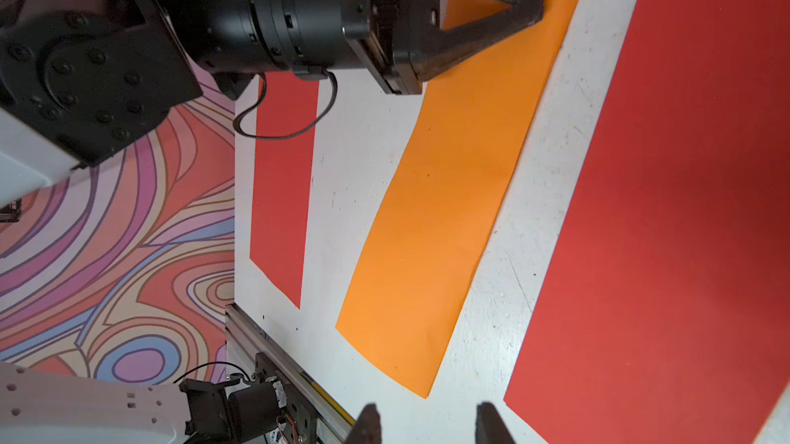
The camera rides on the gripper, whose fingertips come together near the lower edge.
Project the fingertip-to-red sheet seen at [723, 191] vector onto the approach axis: how long is it? I need it in centimeters. A rough figure will do. Number only. -> 8
The red sheet sits on which side of the fingers, left or right? -> right
how far is the red sheet off the gripper line vertically in the hand cam
I need it in centimeters. A rough figure will do. Number only. Positive means down. -> -4
Say how far the tool tip is from the orange paper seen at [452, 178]. I need it in centimeters. A rough figure will do. Number only. -> 19
